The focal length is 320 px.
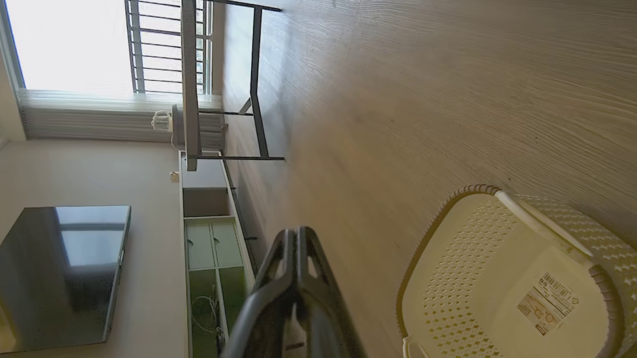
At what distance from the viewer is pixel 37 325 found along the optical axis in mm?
1312

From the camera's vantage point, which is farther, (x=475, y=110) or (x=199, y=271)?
(x=199, y=271)

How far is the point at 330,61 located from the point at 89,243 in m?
1.74

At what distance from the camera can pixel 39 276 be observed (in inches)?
59.84

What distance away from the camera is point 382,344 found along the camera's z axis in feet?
2.75

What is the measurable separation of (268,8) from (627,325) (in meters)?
1.88

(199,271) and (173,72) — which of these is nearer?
(199,271)

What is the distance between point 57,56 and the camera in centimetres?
281.8

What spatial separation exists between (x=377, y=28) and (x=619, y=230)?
2.223 ft

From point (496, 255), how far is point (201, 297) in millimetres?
1540

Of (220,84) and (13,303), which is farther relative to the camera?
(220,84)

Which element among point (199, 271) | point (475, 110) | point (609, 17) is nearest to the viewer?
point (609, 17)

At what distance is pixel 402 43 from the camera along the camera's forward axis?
75.8 centimetres

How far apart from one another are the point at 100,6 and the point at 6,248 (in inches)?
90.82

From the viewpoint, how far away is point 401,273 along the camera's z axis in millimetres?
764

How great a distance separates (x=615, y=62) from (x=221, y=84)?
3.41m

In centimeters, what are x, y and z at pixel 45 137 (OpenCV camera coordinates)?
(-265.2, -40.5, 289.4)

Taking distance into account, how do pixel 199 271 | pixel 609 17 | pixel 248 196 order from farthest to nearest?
pixel 248 196 > pixel 199 271 > pixel 609 17

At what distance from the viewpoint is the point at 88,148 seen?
2908mm

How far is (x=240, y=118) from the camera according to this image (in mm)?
2653

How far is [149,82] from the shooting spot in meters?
3.25

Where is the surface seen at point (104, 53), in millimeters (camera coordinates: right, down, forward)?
(-2073, -1223, 2960)

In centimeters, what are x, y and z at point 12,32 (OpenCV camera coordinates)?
(-271.7, -131.1, 259.1)
